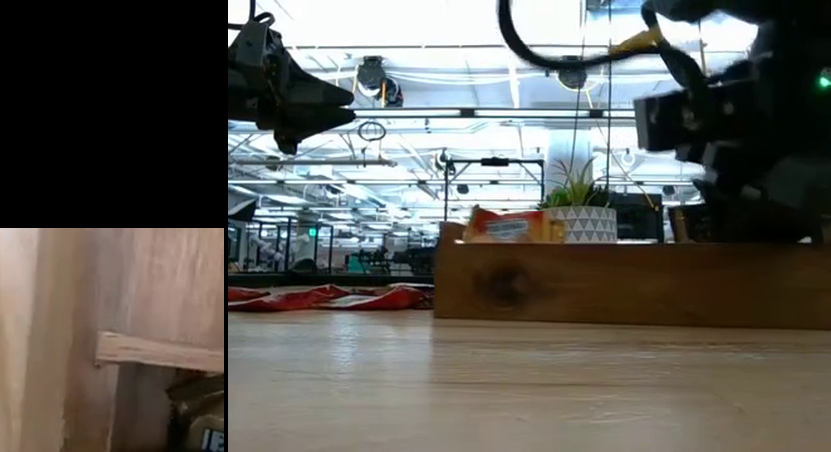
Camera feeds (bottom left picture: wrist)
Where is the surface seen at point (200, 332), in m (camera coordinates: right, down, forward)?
(0.026, -0.002, 0.125)

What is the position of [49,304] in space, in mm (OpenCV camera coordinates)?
(-16, -9, 111)

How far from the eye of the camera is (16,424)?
109 mm

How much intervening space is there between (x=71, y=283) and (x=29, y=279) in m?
0.010

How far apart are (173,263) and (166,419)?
0.045 m

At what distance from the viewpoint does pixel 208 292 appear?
4.94 inches

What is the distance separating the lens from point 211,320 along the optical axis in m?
0.126

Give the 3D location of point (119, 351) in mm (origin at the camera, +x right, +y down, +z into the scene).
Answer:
(2, 3, 90)

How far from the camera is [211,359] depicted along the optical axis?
0.318ft

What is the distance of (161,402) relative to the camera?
0.395ft

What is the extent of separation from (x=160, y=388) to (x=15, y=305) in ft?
0.149

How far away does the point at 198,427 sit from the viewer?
0.111 m

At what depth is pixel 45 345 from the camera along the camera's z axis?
11.1cm

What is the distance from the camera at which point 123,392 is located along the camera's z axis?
117 mm

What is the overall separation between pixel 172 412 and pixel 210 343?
0.077 feet

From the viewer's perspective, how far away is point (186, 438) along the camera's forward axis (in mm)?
114
